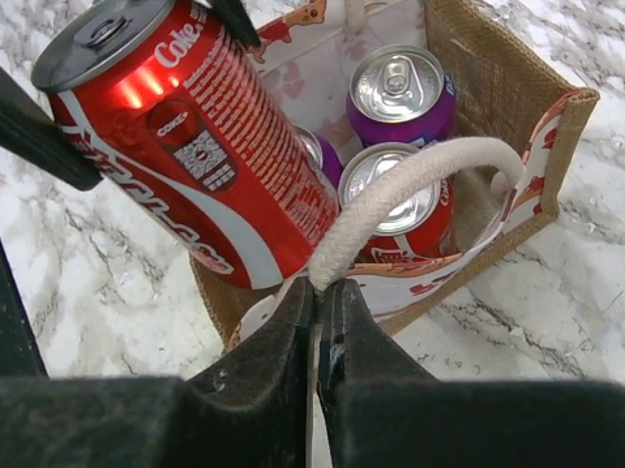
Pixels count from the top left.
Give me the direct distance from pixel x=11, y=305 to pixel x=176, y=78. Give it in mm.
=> Estimated: 385mm.
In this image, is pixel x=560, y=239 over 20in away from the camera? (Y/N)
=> N
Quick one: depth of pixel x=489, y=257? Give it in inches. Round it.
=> I'd say 14in.
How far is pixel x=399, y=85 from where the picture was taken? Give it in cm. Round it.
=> Maybe 29cm.
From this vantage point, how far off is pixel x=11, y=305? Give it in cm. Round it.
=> 45cm or so.
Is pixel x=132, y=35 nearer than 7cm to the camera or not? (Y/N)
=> N
